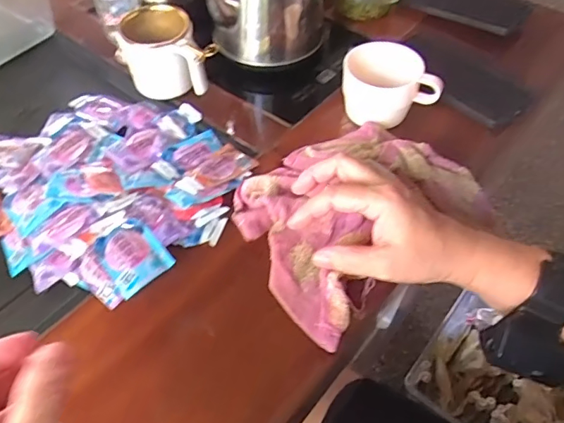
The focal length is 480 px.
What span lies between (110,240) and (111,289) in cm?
4.6

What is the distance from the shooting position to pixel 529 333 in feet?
1.18

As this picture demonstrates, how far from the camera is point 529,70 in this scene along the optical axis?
654 mm

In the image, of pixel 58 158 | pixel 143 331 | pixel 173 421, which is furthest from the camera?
pixel 58 158

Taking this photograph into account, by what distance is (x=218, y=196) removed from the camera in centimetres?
44.7

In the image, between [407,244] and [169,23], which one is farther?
[169,23]

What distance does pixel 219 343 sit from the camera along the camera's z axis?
37.0 centimetres

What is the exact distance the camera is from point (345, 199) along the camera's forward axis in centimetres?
37.0

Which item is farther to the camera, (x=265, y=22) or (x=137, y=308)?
(x=265, y=22)

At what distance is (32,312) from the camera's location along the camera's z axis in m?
0.40

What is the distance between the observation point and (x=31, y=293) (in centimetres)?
40.6

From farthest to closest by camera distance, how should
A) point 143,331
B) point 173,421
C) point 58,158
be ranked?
1. point 58,158
2. point 143,331
3. point 173,421

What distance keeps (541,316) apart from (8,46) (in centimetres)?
66.2

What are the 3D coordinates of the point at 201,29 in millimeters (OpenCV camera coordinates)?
(-113, -258, 679)

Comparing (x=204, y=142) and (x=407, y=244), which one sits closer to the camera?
(x=407, y=244)

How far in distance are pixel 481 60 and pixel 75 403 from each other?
1.959ft

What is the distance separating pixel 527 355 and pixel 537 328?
25 millimetres

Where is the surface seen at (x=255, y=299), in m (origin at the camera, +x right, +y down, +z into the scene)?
(-0.022, 0.073, 0.398)

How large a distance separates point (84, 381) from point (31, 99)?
0.38m

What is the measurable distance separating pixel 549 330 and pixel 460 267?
8.4cm

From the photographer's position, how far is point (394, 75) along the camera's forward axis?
1.781 feet

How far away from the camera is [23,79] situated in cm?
59.2

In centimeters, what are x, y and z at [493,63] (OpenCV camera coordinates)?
(27.8, -19.5, 63.2)
